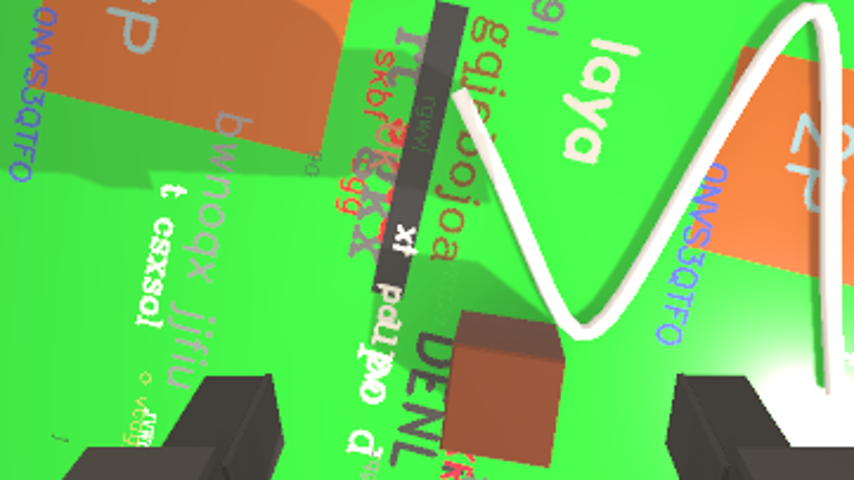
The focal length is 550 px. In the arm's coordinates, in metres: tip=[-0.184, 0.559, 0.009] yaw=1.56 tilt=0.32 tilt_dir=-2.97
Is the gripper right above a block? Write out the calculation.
Block: pixel (502, 388)
Spot straight below the gripper: (485, 307)
Gap right in the picture ≈ 0.006 m
Gap up in the picture ≈ -0.013 m
Picture right, in the arm's axes = (cos(yaw), sin(yaw)) = (cos(1.56), sin(1.56)) = (0.011, 1.000)
Picture up, in the arm's axes = (-sin(yaw), cos(yaw)) = (-1.000, 0.011)
Move = gap right × picture right + gap up × picture up = 0.006 × (0.011, 1.000) + (-0.013) × (-1.000, 0.011) = (0.013, 0.006) m
New position = tip + move = (-0.184, 0.559) + (0.013, 0.006) = (-0.171, 0.565) m
Length of the move = √(0.013² + 0.006²) = 0.014 m
Lined up (within 0.02 m)? 0.014 < 0.02, so yes
